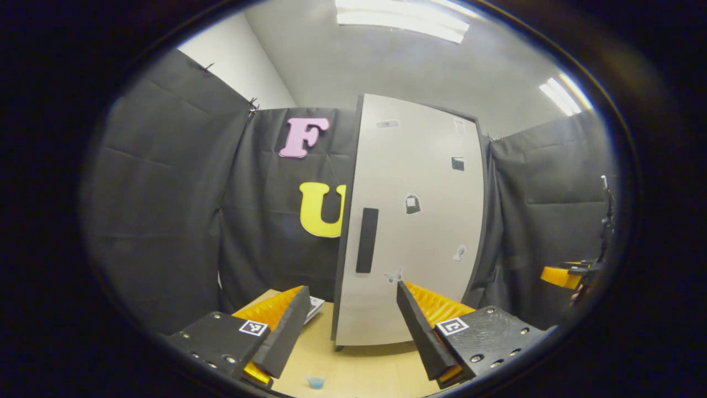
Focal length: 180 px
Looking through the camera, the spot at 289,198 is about 975mm away.
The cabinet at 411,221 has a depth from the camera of 419mm.
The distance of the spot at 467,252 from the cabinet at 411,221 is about 209mm.
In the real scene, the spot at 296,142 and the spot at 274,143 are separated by 159mm, point to point.
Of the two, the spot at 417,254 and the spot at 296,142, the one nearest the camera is the spot at 417,254.
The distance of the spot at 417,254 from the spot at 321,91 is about 2867mm.
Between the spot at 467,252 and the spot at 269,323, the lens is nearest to the spot at 269,323.
